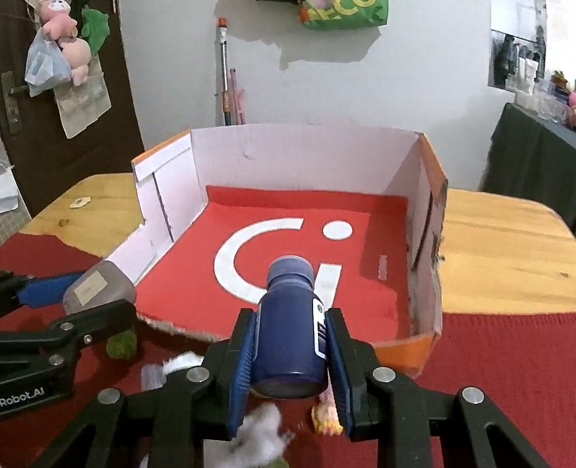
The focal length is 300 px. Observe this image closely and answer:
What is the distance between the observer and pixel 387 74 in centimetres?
105.2

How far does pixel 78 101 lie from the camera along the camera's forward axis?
3.285 ft

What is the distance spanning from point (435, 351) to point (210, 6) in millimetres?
1447

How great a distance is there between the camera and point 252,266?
29.4 centimetres

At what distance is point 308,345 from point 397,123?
1280mm

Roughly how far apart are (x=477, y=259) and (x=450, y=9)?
114.2cm

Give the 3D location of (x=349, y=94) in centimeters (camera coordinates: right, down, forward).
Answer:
(25.7, -58.9, 114.9)

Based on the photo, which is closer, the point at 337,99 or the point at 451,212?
the point at 451,212

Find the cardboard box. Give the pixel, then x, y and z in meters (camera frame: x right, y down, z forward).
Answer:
[305, 146], at (0.019, -0.100, 0.330)

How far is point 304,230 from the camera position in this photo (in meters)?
0.338

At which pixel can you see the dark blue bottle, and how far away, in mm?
(290,325), 99 mm

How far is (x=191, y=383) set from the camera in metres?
0.069

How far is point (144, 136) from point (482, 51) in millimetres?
1759

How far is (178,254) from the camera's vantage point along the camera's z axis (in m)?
0.316

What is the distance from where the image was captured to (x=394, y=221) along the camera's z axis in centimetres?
32.9

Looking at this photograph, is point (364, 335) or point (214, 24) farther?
point (214, 24)

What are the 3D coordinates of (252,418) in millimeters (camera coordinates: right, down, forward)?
(-20, 106, 148)

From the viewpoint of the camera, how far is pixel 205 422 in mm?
60

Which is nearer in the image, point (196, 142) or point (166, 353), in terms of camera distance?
point (166, 353)
